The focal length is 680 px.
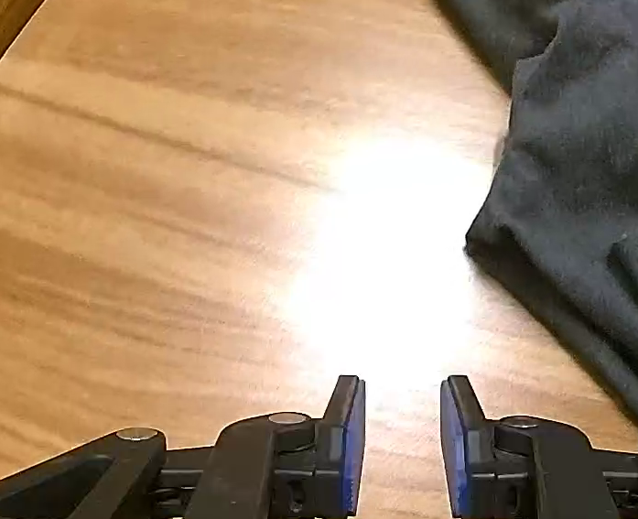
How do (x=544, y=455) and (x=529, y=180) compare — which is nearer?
(x=544, y=455)

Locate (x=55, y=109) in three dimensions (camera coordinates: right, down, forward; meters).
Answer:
(-0.132, -0.072, 0.320)

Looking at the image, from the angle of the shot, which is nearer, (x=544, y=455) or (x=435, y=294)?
(x=544, y=455)

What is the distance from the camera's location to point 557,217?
0.27m

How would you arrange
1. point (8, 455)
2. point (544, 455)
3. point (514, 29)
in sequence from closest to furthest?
point (544, 455) → point (8, 455) → point (514, 29)

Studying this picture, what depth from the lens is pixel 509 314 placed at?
26.5 cm

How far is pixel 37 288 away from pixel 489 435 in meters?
0.22

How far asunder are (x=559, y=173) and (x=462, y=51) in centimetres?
9.4

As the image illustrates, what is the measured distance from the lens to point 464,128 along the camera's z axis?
30.7 centimetres

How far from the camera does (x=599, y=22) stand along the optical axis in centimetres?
27.4

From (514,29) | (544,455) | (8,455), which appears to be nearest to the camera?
(544,455)

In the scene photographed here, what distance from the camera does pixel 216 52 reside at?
33.3cm

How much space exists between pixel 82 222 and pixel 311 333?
0.368 ft

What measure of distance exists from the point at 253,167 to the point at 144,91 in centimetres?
7.3

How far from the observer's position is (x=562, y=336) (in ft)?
0.84

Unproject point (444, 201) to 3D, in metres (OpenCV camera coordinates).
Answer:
(0.053, -0.024, 0.290)

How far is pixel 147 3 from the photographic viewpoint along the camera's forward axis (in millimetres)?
352

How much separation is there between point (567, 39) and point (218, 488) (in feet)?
0.86

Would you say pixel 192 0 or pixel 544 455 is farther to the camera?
pixel 192 0

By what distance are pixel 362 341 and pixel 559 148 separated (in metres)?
0.11

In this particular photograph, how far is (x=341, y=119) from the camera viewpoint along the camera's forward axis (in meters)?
0.31

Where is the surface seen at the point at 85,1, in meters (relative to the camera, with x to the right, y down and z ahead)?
(-0.135, -0.142, 0.356)

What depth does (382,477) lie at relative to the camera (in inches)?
9.39
